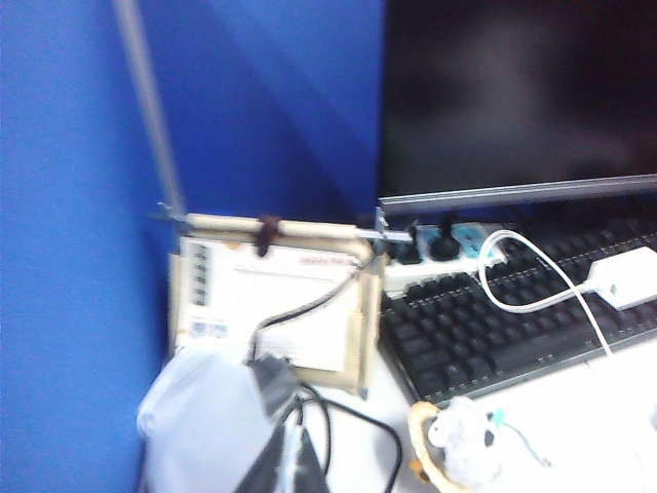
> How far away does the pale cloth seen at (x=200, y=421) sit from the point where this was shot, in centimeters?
37.2 centimeters
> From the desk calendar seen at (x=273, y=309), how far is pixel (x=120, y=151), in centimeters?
19.8 centimeters
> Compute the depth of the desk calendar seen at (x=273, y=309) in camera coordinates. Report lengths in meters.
0.436 meters
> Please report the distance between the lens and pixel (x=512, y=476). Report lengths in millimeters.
378 millimeters
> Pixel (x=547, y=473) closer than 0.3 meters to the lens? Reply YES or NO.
NO
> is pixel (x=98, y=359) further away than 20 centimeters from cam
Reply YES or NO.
YES
